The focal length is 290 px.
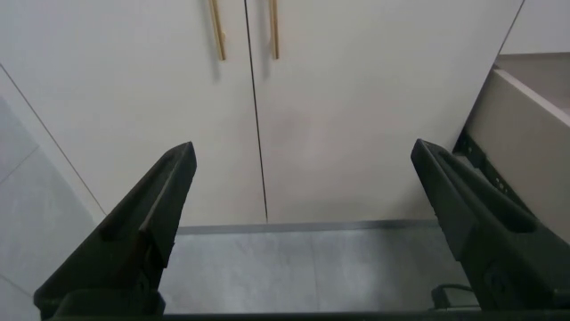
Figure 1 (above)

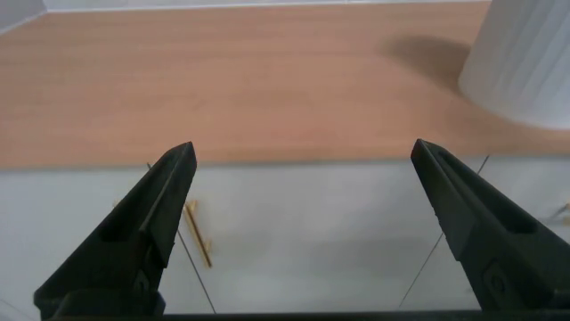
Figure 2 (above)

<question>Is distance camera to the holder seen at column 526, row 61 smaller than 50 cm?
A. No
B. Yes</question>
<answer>B</answer>
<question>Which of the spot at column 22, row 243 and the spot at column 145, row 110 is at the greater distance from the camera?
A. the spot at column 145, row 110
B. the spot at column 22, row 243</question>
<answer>B</answer>
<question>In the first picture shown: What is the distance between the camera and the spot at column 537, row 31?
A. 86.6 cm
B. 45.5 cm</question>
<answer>B</answer>
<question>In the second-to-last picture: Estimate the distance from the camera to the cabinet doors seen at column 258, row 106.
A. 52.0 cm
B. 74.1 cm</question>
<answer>A</answer>
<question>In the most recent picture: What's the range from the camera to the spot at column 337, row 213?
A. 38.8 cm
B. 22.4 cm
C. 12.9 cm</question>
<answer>A</answer>
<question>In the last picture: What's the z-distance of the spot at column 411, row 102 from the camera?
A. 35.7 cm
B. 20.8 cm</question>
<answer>A</answer>
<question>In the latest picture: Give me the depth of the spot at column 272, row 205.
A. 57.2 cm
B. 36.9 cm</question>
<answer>B</answer>
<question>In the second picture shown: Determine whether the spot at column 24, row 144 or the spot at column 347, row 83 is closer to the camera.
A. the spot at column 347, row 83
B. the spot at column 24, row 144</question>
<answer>B</answer>
